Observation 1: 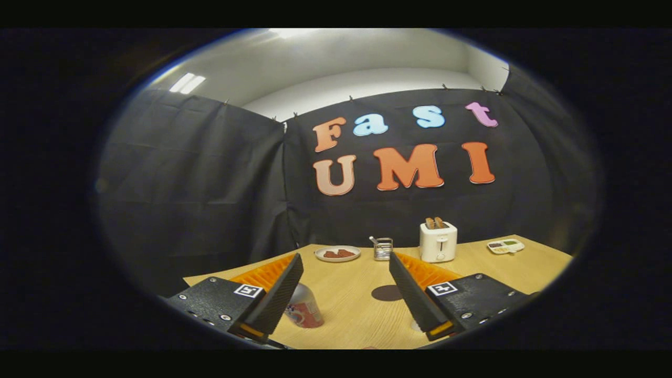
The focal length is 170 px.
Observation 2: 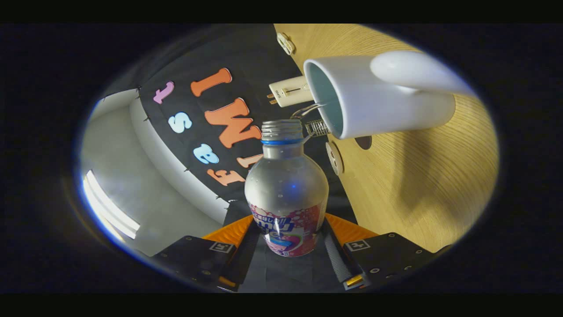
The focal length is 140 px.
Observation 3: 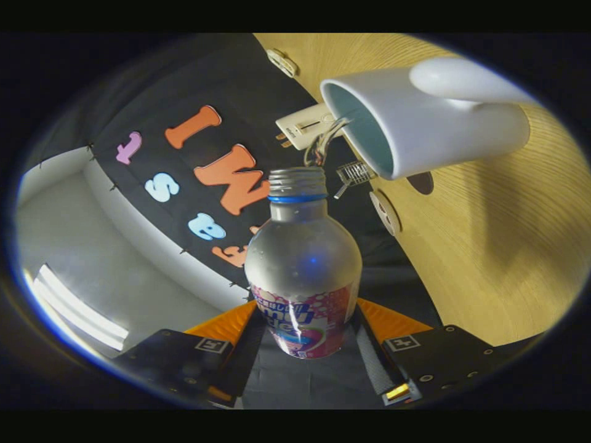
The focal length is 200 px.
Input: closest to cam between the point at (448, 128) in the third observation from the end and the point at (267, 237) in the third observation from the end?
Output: point at (448, 128) in the third observation from the end
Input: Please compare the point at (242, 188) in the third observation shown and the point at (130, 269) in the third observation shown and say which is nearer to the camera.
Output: point at (242, 188) in the third observation shown
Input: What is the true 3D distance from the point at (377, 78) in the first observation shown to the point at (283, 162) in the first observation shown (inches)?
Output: 47.0
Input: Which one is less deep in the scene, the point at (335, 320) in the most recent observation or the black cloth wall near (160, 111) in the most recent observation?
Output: point at (335, 320) in the most recent observation
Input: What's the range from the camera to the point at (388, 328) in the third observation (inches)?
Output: 3.4
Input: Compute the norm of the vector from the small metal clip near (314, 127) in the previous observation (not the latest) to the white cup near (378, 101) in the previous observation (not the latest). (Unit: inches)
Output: 21.4
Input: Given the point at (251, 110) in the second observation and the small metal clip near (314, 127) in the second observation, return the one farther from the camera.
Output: point at (251, 110) in the second observation
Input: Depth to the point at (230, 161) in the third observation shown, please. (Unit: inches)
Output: 32.9
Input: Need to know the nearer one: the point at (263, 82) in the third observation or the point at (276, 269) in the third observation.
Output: point at (276, 269) in the third observation
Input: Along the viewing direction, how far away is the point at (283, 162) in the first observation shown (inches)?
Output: 51.4
